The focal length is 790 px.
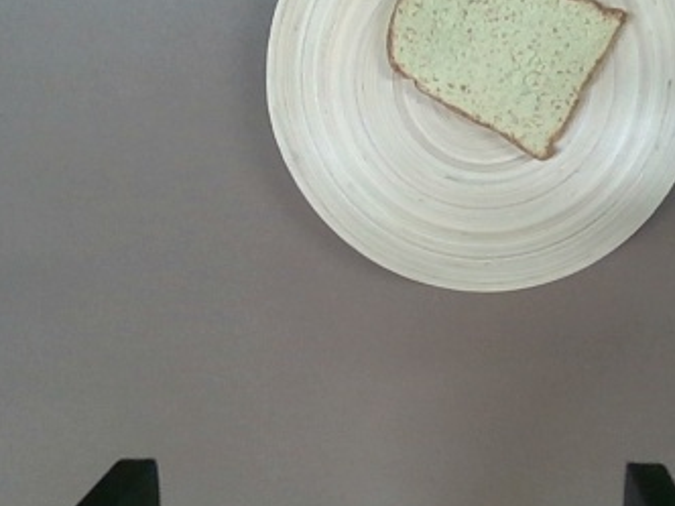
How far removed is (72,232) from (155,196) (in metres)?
0.07

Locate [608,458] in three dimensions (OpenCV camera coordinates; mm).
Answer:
(227, 172, 645)

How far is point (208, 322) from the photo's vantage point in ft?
2.14

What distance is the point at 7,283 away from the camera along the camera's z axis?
0.66 m

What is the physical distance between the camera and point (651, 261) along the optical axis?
0.59 m

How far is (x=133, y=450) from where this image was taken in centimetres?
69.7

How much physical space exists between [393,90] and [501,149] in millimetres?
90

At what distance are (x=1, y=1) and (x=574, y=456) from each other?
56.7 centimetres

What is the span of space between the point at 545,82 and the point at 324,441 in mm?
347

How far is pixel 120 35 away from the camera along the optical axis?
592 millimetres

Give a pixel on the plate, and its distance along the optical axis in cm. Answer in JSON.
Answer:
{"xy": [395, 181], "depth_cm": 58.1}

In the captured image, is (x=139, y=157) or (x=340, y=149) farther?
(x=139, y=157)

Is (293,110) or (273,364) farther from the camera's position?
(273,364)

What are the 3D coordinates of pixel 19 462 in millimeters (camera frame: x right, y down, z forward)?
(-266, 176, 714)

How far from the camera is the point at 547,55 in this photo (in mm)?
524

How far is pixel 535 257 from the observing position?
1.881ft

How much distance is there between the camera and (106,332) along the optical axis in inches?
26.23

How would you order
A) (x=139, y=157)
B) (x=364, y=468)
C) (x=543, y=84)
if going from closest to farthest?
(x=543, y=84) < (x=139, y=157) < (x=364, y=468)

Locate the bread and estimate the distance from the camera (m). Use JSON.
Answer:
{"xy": [503, 47], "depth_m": 0.528}
